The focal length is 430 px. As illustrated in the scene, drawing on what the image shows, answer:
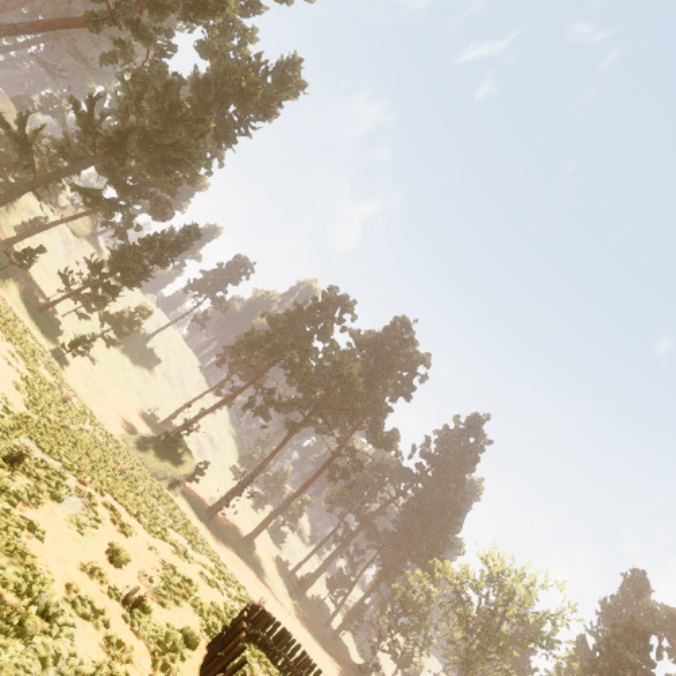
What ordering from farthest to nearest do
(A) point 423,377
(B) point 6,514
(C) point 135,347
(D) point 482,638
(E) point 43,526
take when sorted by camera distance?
1. (C) point 135,347
2. (A) point 423,377
3. (D) point 482,638
4. (E) point 43,526
5. (B) point 6,514

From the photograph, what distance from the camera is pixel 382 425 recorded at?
5776cm

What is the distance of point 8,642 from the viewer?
270 inches

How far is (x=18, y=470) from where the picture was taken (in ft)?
40.7

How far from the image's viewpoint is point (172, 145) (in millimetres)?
36319

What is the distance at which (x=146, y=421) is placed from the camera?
188 feet

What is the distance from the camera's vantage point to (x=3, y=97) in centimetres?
6944

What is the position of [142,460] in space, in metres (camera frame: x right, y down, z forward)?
(-15.83, 9.99, 36.47)

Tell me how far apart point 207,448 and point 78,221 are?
42818 millimetres

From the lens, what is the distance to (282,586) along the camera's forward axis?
6004cm

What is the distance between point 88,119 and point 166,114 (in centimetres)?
583

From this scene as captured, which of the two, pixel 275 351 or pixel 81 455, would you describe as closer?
pixel 81 455

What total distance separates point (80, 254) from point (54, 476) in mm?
67250

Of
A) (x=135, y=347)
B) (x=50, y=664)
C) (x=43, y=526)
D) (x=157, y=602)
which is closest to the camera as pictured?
(x=50, y=664)

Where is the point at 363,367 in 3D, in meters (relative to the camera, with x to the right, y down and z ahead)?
(3.88, 4.19, 61.73)

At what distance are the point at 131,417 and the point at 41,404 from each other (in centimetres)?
3425

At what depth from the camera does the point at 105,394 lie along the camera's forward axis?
45281mm

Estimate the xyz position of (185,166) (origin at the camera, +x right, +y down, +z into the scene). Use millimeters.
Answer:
(-13713, -15611, 39559)

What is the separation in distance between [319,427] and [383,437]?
396 inches

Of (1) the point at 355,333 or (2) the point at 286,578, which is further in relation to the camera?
(2) the point at 286,578

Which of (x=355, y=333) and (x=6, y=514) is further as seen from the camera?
(x=355, y=333)

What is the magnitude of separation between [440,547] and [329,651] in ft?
68.8

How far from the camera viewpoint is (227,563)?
121ft
